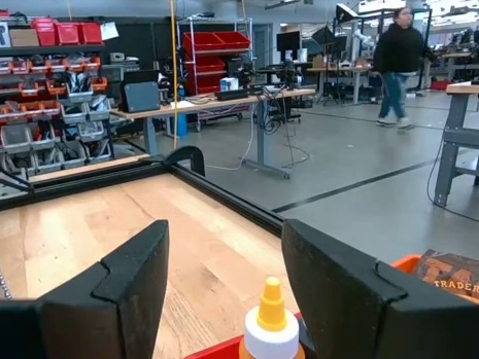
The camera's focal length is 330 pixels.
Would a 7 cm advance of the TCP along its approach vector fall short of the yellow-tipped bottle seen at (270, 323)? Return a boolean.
false

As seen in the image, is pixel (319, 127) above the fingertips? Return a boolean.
true

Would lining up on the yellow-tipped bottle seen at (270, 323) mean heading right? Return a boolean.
true

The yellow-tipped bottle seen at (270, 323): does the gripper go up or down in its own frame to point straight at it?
down

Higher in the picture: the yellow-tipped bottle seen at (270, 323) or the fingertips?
the fingertips

